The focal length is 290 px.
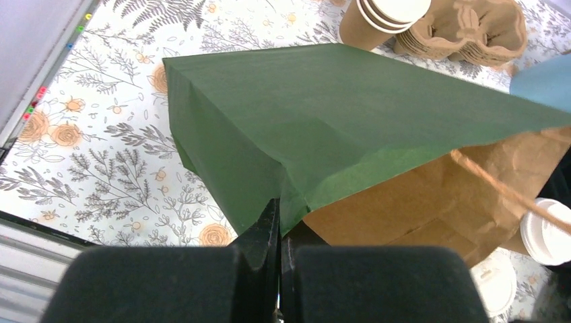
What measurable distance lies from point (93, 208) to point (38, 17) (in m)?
0.24

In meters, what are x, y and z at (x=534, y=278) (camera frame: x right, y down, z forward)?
(0.426, 0.197, 0.493)

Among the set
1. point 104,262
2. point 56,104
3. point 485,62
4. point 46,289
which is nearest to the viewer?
point 104,262

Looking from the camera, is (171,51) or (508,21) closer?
(171,51)

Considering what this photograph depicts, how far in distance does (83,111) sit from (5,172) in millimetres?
107

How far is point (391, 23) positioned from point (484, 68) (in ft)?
0.93

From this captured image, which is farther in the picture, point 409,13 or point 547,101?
point 547,101

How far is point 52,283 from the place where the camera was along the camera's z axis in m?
0.33

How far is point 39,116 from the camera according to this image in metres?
0.34

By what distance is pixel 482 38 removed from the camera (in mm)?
482

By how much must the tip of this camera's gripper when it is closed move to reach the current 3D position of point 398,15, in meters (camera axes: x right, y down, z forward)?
(0.136, -0.198, 0.195)

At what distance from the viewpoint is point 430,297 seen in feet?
0.10

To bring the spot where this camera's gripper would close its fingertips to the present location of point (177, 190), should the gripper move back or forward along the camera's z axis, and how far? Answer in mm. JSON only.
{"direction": "forward", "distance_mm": 223}

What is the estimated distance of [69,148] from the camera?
13.74 inches

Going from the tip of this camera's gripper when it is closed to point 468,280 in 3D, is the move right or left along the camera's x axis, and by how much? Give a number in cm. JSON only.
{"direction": "right", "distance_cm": 2.3}

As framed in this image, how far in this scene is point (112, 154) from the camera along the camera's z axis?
0.36 meters

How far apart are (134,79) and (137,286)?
40.9 cm

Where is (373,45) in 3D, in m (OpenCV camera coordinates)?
(0.127, -0.175, 0.423)

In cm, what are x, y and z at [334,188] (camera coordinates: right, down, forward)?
(1.8, 0.9, 11.0)

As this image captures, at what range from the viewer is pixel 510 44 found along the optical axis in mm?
457

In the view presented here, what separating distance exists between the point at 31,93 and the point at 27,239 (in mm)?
173

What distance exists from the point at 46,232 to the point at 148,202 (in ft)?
0.38

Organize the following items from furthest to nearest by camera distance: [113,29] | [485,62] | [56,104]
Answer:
[485,62] > [113,29] > [56,104]

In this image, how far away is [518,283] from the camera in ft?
1.59

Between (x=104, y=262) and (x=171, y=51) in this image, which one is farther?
(x=171, y=51)

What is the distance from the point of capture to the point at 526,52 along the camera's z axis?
0.55m

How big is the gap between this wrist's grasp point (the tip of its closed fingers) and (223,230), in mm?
255
